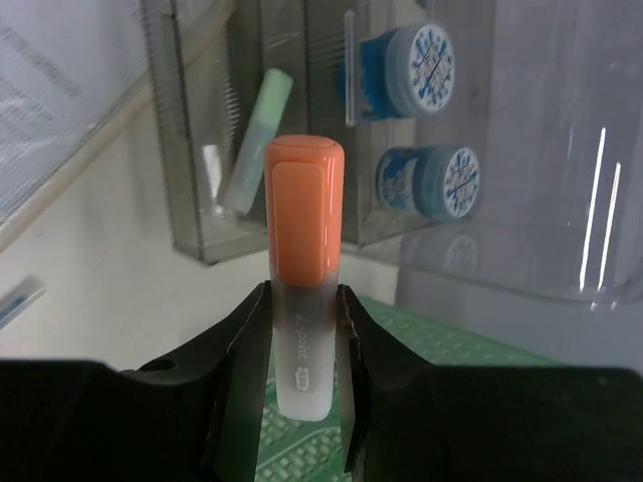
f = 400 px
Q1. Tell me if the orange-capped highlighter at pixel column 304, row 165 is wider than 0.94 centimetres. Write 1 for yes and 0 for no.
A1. 1

